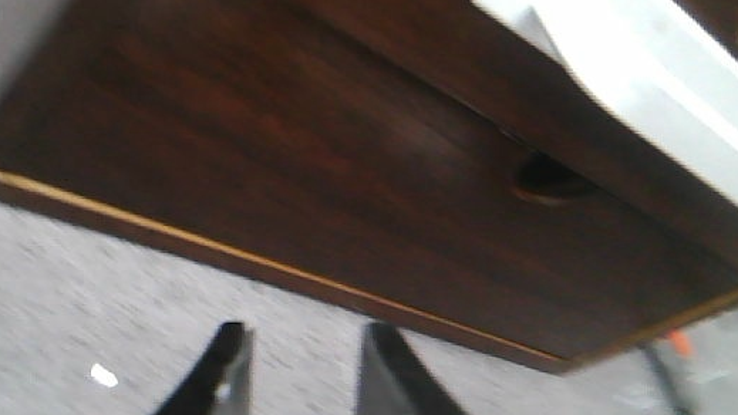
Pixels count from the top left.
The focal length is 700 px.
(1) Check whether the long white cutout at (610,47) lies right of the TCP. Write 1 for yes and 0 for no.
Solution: 1
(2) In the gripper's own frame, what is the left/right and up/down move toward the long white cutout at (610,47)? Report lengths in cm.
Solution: Right by 7.4cm and up by 4.0cm.
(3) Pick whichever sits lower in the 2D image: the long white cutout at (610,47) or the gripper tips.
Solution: The gripper tips.
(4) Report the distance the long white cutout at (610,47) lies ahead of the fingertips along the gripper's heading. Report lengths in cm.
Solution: 7.2cm.
